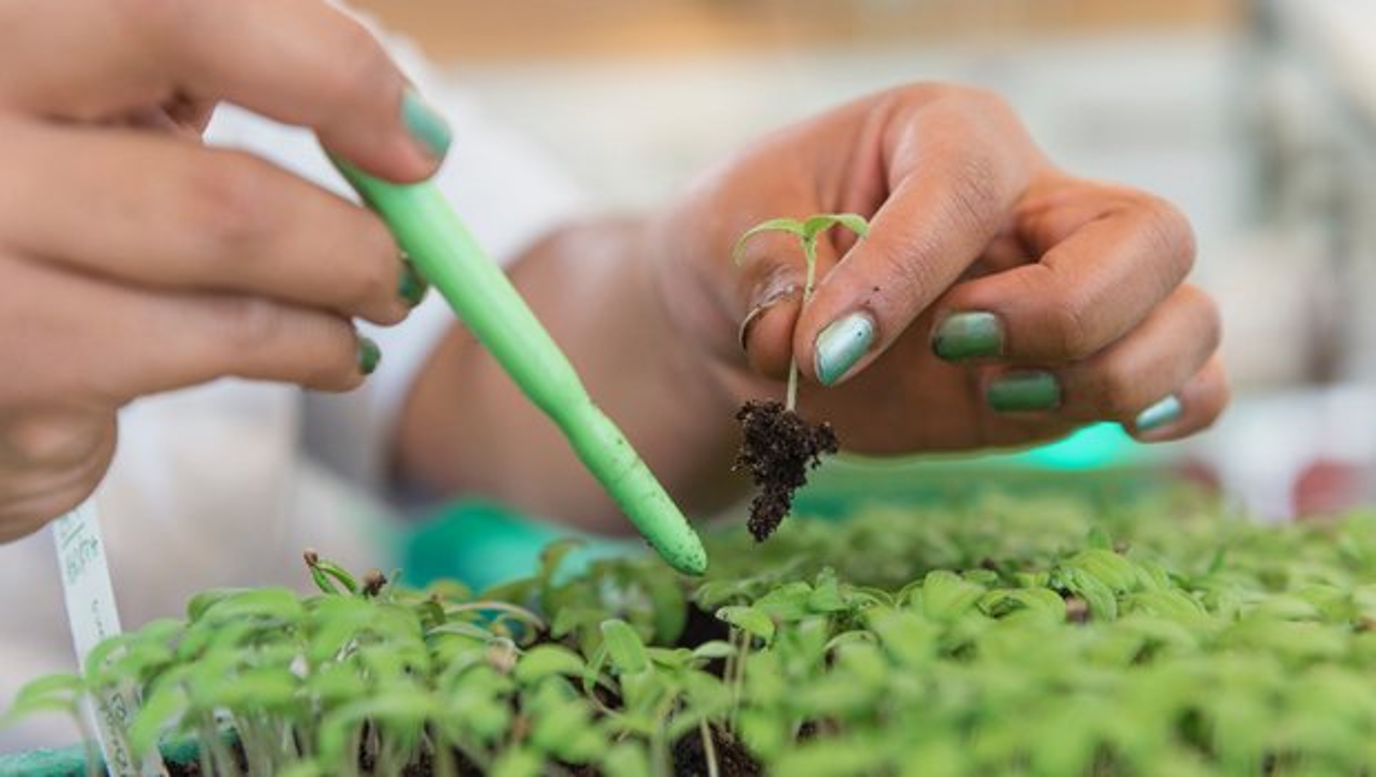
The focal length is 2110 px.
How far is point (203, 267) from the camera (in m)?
0.363
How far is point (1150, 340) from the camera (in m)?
0.439
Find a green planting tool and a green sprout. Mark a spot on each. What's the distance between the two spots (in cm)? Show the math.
Green planting tool: pixel (527, 356), depth ≈ 37.6 cm
Green sprout: pixel (808, 247), depth ≈ 39.7 cm
Difference across the image ≈ 5.5 cm
Depth difference = 39.7 − 37.6 = 2.1 cm
Distance = √(difference across the image² + depth difference²) = √(5.5² + 2.1²) = 5.9 cm
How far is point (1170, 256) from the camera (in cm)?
43.5
